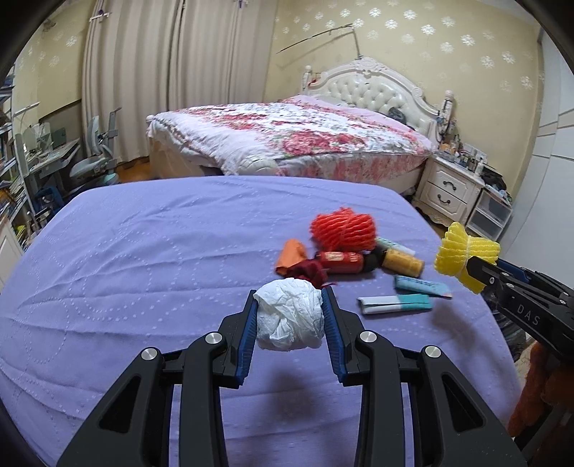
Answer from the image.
I'm trying to tell which is farther from the camera, the spot at pixel x=450, y=199 or the spot at pixel x=283, y=238. -> Looks like the spot at pixel x=450, y=199.
please estimate depth for the spot at pixel x=427, y=259
Give it in metres. -> Maybe 0.270 m.
From the camera's viewpoint, is the spot at pixel x=215, y=66 closer in than the spot at pixel x=144, y=273? Yes or no? -> No.
Relative to the camera, is the spot at pixel x=412, y=158 farther off than the spot at pixel x=315, y=263? Yes or no? -> Yes.
How distant is the spot at pixel x=450, y=199 from the spot at pixel x=315, y=263 in metres? -> 1.794 m
Determine the distance from the spot at pixel x=427, y=259 to the spot at pixel x=412, y=158. Give it in metres. -> Best guess: 1.254 m.
From the spot at pixel x=144, y=273, how far is the spot at pixel x=283, y=238 in metres? -> The distance is about 0.174 m.
